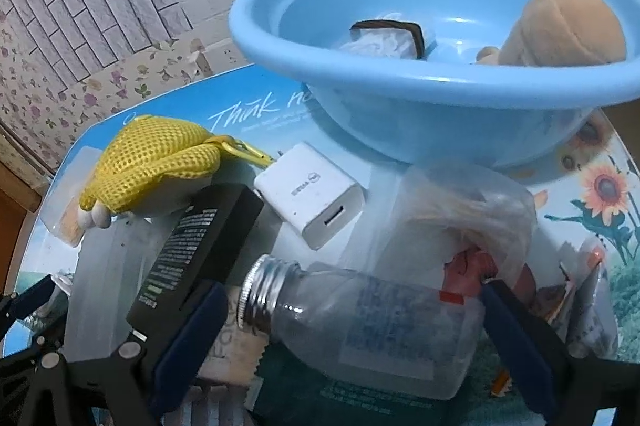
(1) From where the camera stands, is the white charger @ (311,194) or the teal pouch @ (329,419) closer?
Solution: The teal pouch.
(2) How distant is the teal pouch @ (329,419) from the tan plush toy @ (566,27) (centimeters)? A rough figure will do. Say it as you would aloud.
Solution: Sixteen centimetres.
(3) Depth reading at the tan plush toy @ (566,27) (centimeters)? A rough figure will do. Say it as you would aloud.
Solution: Eight centimetres.
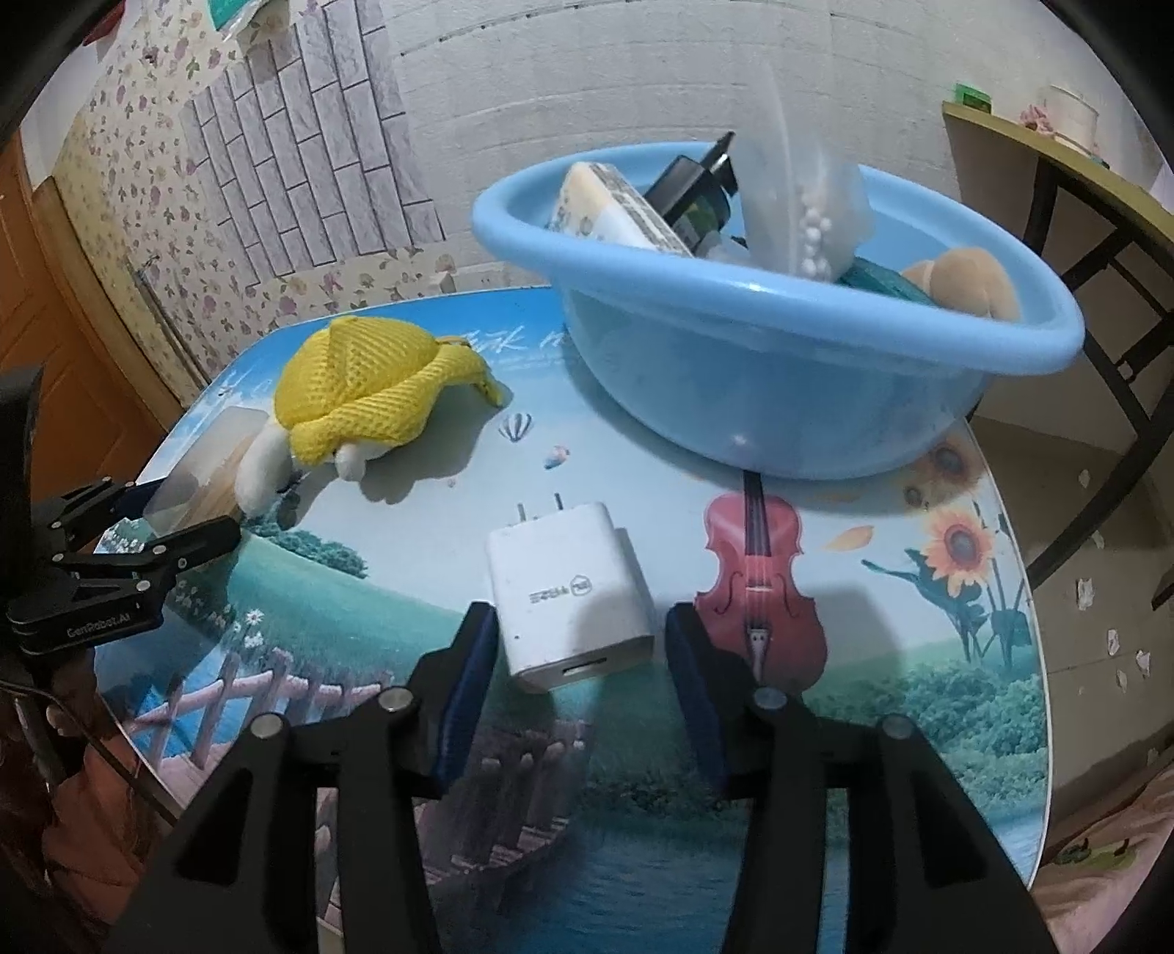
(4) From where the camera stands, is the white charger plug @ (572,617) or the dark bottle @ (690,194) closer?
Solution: The white charger plug.
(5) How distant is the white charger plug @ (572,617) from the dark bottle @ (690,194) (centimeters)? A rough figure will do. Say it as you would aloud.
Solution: Seventeen centimetres.
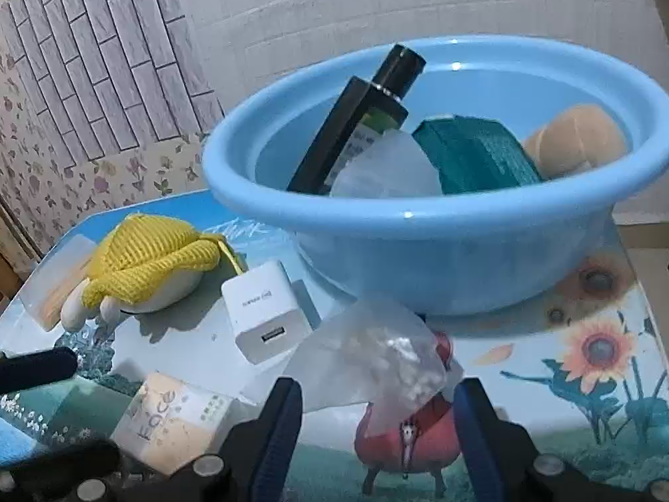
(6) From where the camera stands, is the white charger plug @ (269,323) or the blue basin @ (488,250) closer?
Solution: The blue basin.
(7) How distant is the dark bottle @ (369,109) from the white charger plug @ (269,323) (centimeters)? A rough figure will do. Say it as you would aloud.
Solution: Thirteen centimetres.
